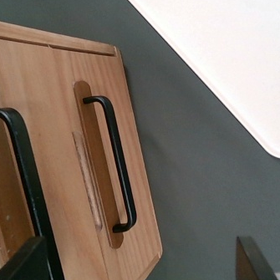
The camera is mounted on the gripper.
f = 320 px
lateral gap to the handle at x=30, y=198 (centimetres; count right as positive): -8.8
